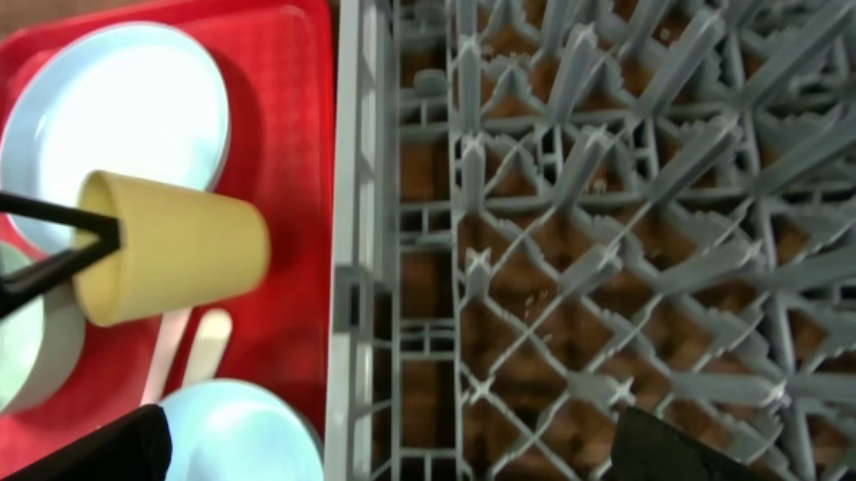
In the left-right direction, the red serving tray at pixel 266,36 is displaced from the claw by 0.095 m left.
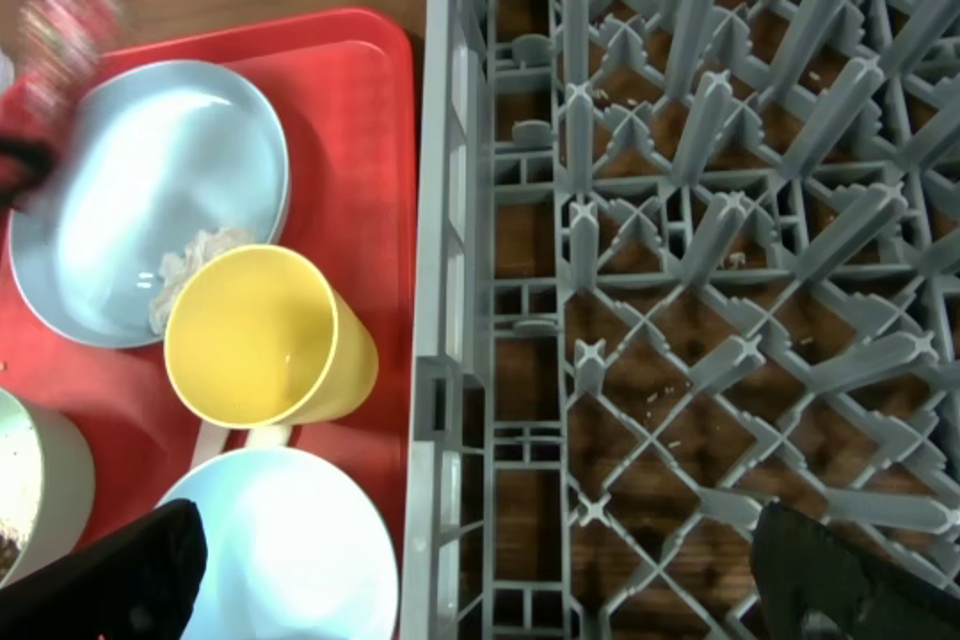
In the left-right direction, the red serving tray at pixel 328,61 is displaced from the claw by 0.097 m left.
